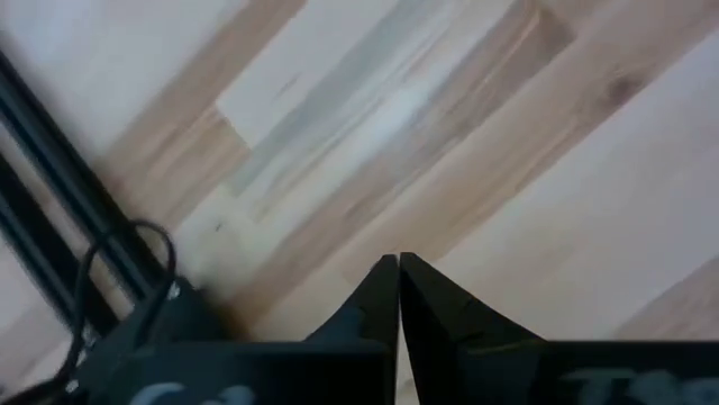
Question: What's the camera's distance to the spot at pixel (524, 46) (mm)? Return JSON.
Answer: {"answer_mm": 204}

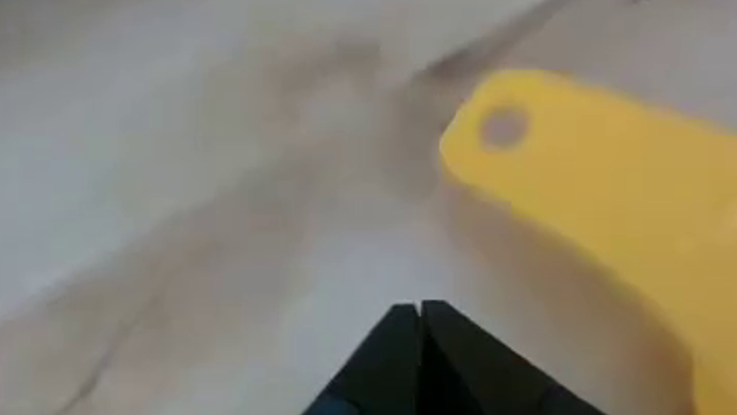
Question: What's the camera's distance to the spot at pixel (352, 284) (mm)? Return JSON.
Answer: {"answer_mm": 166}

